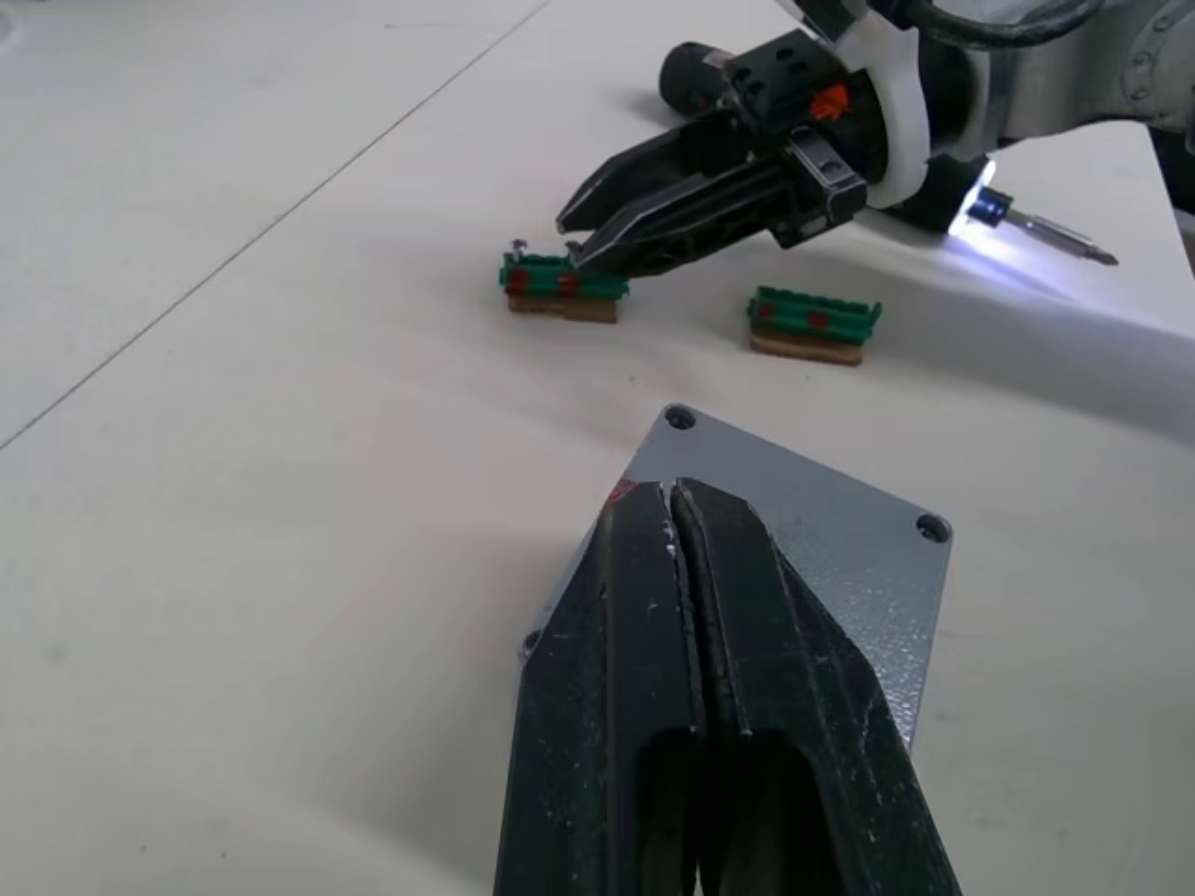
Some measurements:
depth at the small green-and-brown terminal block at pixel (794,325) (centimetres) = 26.1
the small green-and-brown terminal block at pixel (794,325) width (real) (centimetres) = 2.3
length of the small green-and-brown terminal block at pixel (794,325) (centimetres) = 4.4
